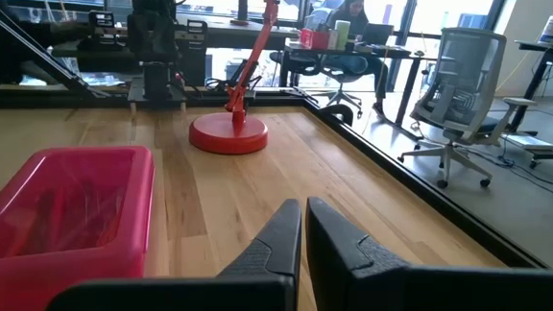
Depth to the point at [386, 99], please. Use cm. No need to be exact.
367 cm

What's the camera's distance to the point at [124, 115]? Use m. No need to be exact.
0.62 m

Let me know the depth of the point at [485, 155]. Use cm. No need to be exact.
305 cm

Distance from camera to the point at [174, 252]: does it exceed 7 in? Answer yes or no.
yes

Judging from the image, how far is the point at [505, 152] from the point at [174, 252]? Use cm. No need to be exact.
372 cm

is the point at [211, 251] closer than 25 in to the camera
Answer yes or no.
yes

